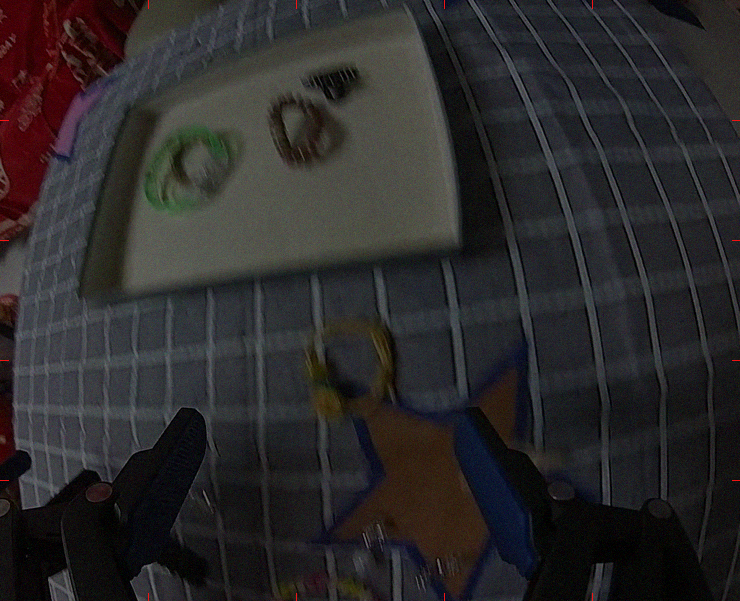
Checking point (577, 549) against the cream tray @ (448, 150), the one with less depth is point (577, 549).
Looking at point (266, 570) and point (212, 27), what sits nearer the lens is point (266, 570).
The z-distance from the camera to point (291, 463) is 0.209m.
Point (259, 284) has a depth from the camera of 0.242m.
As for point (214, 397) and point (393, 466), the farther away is point (214, 397).
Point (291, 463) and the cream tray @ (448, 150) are 0.200m apart.
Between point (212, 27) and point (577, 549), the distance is 0.539m.
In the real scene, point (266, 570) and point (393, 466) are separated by 0.112m, point to point.
